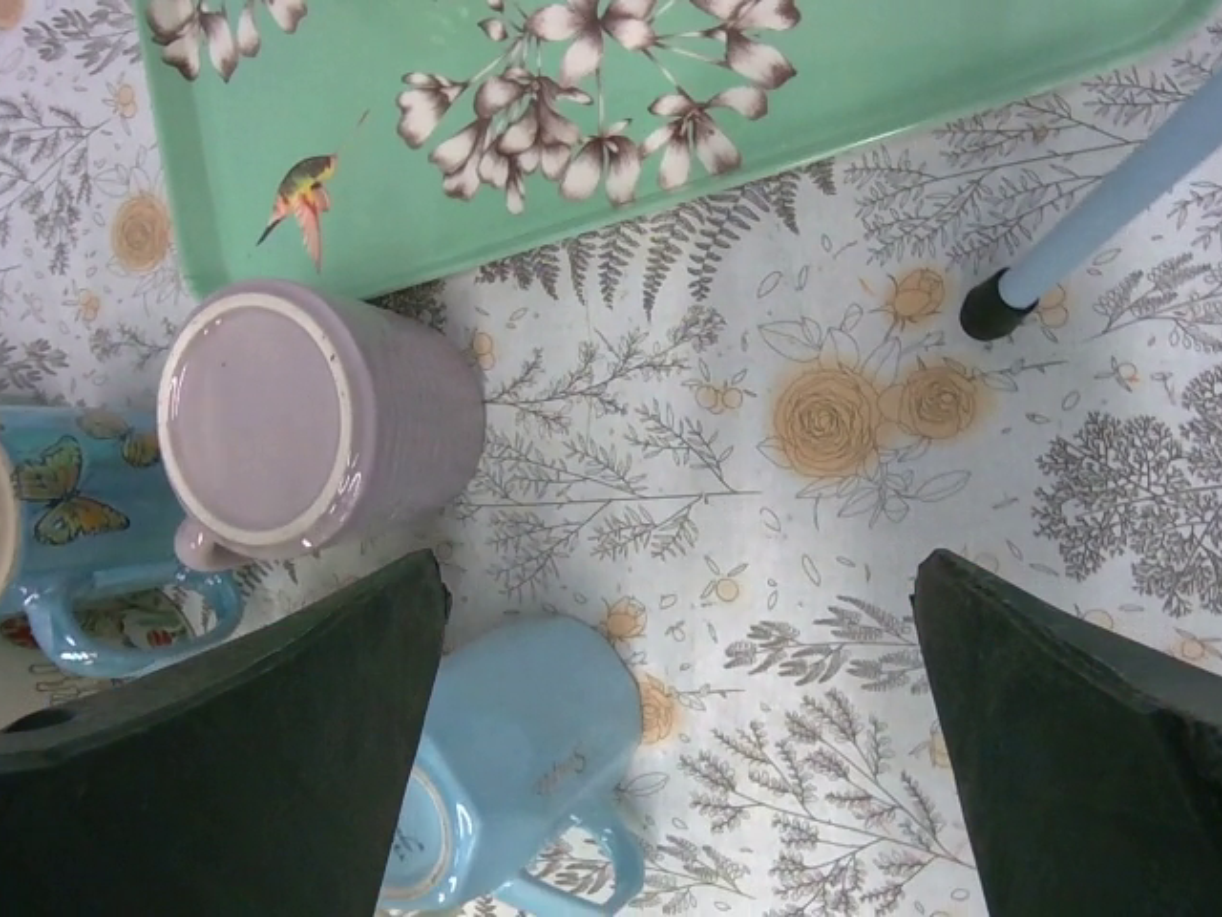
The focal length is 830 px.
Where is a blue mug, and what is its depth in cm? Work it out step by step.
Location: (23, 507)
Edges: (50, 658), (57, 408)
Apparent size = sqrt((57 - 50)^2 + (658 - 408)^2) = 250 px
True size ≈ 10.1 cm
Distance = focal length * true size / apparent size = 830 * 10.1 / 250 = 33.5 cm
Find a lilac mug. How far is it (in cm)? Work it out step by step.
Location: (317, 396)
Edges: (300, 285), (339, 540)
Apparent size = sqrt((339 - 300)^2 + (540 - 285)^2) = 258 px
True size ≈ 9.1 cm
Distance = focal length * true size / apparent size = 830 * 9.1 / 258 = 29.3 cm
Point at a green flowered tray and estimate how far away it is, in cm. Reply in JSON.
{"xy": [407, 138], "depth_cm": 36.3}
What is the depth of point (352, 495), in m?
0.29
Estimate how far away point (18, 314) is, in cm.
45.4
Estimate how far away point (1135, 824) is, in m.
0.08
